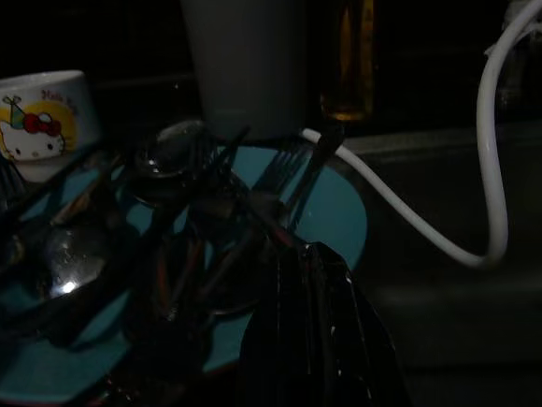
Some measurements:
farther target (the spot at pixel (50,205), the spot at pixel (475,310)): spot at pixel (475,310)
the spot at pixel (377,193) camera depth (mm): 383
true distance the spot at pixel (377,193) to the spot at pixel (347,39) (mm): 157
